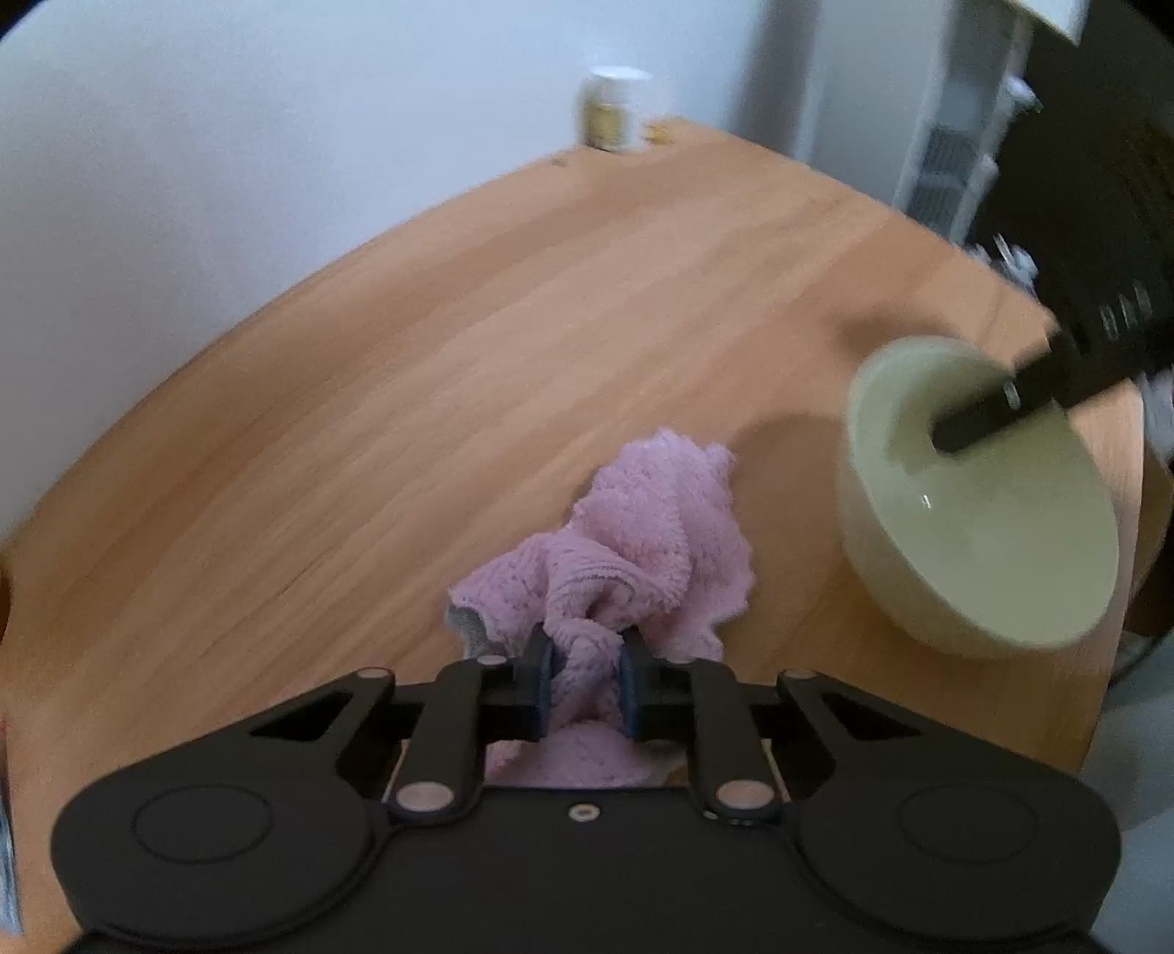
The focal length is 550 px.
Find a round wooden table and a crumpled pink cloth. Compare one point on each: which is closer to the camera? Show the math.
Round wooden table: at (439, 309), depth ~ 26.4 cm
Crumpled pink cloth: at (646, 543), depth ~ 15.2 cm
Depths: 15.2 < 26.4
Answer: crumpled pink cloth
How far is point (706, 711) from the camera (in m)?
0.079
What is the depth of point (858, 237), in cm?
31.2
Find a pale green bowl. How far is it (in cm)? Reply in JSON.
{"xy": [984, 505], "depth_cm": 18.9}
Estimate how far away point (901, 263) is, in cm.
29.8
